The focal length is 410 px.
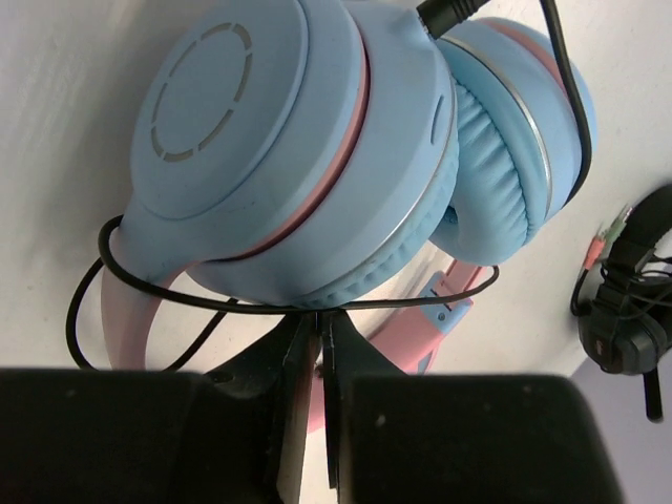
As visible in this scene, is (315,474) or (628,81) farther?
(315,474)

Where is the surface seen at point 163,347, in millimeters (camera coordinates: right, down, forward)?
(-73, 38, 173)

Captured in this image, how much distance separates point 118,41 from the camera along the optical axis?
4.37 inches

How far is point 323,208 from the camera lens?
82 millimetres

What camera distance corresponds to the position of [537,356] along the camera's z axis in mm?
444

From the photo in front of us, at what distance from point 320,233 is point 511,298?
0.29 m

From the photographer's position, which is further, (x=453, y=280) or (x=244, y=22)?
(x=453, y=280)

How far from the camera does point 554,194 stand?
0.385 ft

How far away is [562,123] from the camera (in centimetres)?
10.9

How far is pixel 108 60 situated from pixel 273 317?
0.407 feet

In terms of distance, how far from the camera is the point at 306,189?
7.9cm

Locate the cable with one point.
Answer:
[210, 302]

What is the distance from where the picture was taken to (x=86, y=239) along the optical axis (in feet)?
0.44

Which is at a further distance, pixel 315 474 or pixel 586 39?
pixel 315 474

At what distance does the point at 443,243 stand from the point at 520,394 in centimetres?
11.0

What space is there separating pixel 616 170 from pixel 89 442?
0.38 metres

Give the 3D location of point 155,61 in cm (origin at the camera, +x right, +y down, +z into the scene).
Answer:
(-5.2, -5.7, 11.8)

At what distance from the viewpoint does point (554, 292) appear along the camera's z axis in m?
0.38
